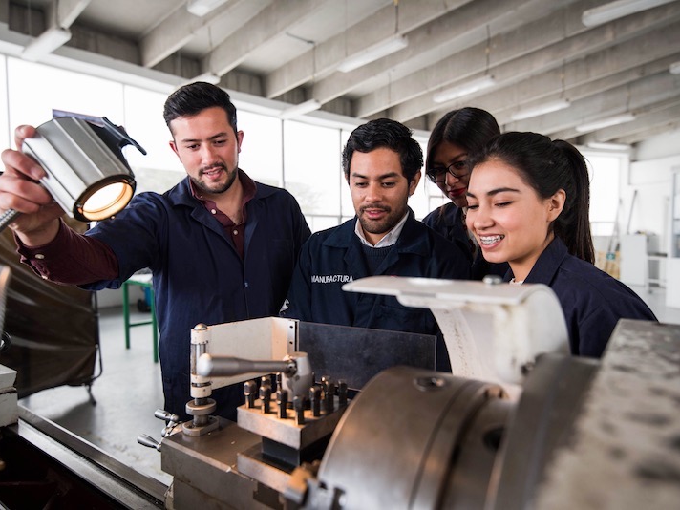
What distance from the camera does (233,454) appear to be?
0.72m

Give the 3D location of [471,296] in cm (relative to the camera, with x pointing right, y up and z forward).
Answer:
(13, -4, 42)

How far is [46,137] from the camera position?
68 centimetres

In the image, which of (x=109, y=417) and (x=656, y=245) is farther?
(x=656, y=245)

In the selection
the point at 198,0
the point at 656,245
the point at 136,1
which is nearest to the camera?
the point at 198,0

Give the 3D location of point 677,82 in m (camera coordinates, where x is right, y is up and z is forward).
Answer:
(5.91, 3.02, 7.42)

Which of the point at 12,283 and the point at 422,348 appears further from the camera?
the point at 12,283

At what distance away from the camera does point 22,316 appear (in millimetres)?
2949

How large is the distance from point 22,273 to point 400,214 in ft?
9.09

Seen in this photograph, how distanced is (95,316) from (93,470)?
8.75 feet

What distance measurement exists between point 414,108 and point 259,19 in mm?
3933

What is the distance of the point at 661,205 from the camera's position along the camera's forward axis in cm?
1047

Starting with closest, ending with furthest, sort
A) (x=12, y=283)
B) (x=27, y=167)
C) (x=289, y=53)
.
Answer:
(x=27, y=167), (x=12, y=283), (x=289, y=53)

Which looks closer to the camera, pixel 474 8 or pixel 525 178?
pixel 525 178

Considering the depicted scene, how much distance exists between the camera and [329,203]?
8.16 meters

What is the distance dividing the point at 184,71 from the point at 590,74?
20.3 feet

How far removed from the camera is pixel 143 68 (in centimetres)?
553

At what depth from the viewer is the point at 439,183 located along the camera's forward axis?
5.98ft

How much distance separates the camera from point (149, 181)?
618 cm

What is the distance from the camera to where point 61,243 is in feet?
3.31

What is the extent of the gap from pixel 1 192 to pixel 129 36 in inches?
233

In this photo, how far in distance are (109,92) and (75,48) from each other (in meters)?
0.58

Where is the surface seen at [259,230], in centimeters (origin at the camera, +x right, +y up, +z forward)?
(-30, 9, 158)
